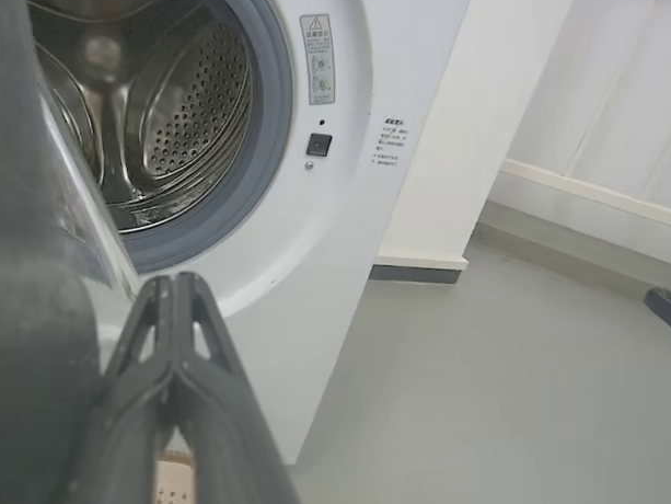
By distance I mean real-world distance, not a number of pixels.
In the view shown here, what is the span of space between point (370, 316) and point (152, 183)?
60.2 centimetres

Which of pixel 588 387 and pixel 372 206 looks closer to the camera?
pixel 372 206

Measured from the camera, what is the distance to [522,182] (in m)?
2.130

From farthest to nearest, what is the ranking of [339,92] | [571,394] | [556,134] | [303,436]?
1. [556,134]
2. [571,394]
3. [303,436]
4. [339,92]

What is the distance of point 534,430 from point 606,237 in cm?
119.4

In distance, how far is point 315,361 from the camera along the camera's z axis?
0.685 metres

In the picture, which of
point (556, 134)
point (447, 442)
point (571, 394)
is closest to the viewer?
point (447, 442)

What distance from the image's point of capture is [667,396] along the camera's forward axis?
134.3 cm

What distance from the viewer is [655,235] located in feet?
6.640

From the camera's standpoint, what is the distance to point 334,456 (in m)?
0.861

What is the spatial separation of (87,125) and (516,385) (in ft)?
3.162

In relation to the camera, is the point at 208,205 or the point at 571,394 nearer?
the point at 208,205

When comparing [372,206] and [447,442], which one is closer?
[372,206]

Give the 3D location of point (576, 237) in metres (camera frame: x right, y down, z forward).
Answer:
(0.774, -0.048, 2.058)

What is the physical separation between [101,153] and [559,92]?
1.637 metres

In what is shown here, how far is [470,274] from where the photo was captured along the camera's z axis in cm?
164.2

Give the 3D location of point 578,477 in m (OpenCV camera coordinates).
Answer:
(0.389, 0.372, 1.007)

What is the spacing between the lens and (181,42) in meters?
0.810

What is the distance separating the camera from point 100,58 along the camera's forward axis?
77.1 cm

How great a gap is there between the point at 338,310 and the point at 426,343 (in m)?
0.633

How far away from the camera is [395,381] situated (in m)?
1.088

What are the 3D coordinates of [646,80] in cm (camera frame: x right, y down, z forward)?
(91.5, -51.9, 190.5)

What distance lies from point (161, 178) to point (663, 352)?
4.275 feet
